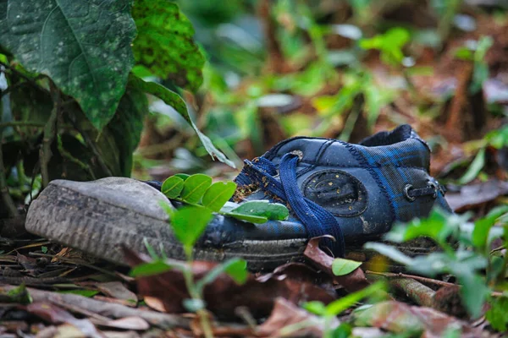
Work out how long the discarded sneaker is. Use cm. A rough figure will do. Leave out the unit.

27

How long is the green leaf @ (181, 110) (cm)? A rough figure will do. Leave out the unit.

10

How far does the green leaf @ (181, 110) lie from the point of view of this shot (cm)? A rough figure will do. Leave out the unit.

69

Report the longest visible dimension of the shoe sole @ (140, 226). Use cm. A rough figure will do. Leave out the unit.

24

